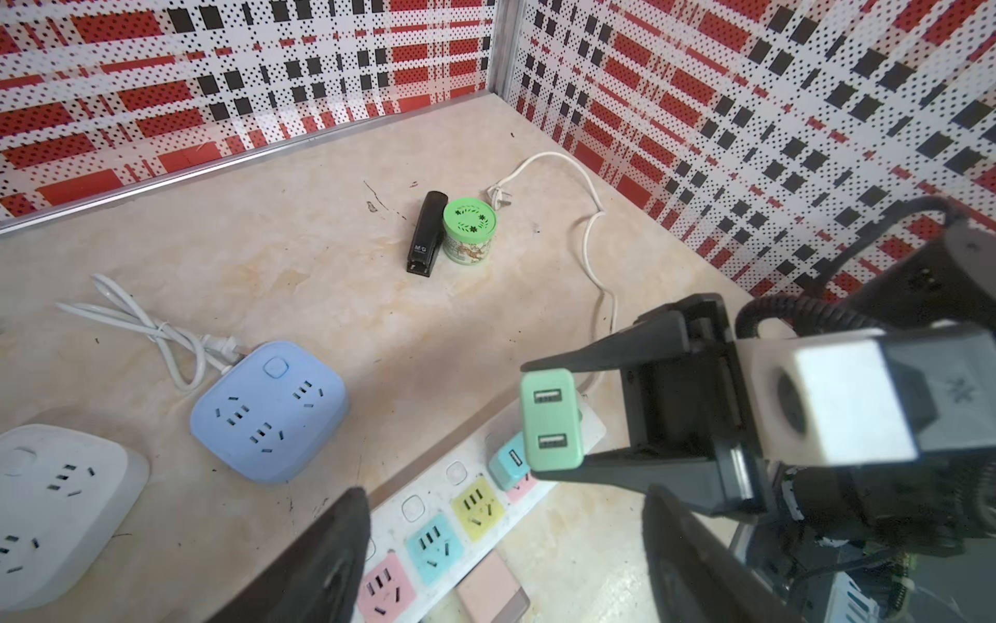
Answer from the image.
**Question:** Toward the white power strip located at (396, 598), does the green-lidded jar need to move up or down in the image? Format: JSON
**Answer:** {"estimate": "down"}

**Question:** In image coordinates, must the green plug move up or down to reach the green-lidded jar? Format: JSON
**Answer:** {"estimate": "up"}

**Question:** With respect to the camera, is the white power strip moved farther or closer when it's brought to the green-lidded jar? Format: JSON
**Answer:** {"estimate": "farther"}

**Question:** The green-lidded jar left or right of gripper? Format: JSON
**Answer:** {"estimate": "left"}

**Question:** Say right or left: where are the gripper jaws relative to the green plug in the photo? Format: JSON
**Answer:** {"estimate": "left"}

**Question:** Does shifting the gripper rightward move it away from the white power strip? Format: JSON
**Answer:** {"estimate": true}

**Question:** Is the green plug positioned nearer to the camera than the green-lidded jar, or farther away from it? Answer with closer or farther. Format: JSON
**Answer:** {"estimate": "closer"}

